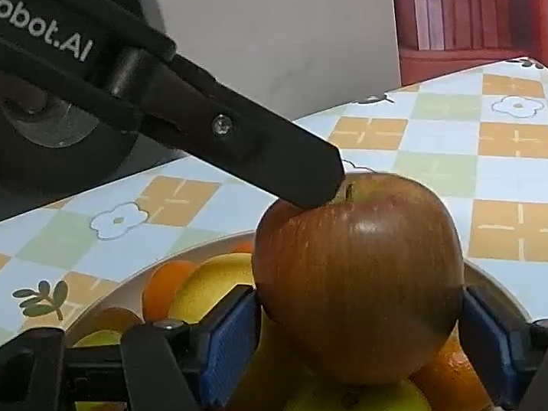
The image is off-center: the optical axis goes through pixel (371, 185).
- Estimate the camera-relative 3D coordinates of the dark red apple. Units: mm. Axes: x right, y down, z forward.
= [1, 26, 121]
